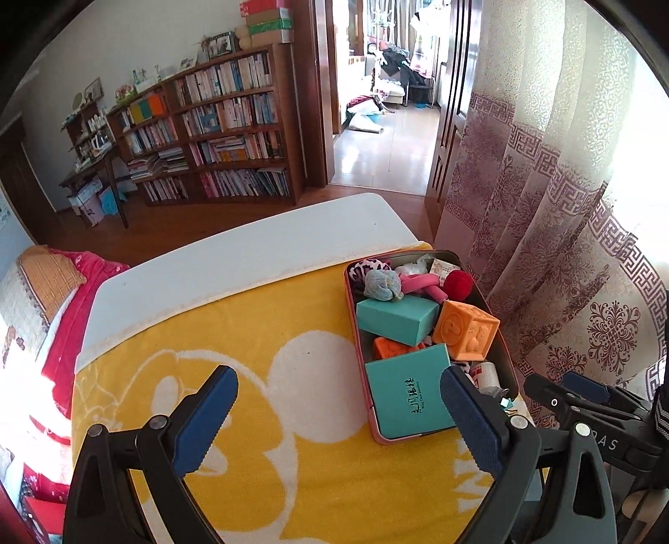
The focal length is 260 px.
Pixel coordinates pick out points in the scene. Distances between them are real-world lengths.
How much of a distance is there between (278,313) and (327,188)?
1621 mm

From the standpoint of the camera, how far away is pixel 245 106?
1.17m

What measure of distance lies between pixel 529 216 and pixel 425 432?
1.386ft

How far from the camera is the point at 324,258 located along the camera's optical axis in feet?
1.50

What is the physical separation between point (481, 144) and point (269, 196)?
1492 millimetres

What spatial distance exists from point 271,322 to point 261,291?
6.3 cm

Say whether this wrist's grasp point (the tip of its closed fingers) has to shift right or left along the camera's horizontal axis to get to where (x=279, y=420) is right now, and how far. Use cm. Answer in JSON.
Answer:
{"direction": "left", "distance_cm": 7.5}

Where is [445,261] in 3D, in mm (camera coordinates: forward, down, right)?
(378, -52, 167)

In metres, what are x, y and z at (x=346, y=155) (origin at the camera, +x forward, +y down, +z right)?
(2.192, -1.321, 0.075)

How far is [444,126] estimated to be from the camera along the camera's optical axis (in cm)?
109.4

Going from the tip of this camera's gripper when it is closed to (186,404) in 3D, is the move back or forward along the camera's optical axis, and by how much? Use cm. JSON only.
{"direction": "back", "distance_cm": 5.3}

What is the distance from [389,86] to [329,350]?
14.057ft

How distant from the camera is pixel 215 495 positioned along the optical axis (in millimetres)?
226

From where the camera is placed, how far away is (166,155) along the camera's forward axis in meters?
1.45

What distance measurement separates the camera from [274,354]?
0.35 metres

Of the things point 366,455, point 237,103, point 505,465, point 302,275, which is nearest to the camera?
point 505,465

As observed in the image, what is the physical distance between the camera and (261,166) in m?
1.49

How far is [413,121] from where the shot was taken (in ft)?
9.49

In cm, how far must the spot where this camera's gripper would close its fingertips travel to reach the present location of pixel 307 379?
21.5

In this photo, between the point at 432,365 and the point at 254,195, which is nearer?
the point at 432,365

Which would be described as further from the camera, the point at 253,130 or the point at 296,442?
the point at 253,130

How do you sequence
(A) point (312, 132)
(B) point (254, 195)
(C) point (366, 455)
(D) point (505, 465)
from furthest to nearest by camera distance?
(B) point (254, 195) → (A) point (312, 132) → (C) point (366, 455) → (D) point (505, 465)

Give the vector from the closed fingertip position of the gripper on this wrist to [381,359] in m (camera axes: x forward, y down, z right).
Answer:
(0.152, 0.038, 0.048)

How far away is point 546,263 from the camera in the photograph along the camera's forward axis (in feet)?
1.03

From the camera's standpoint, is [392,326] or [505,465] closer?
[505,465]

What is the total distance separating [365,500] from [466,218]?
0.86 meters

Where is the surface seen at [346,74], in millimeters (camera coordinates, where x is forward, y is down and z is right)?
(2538, -2974, 106)
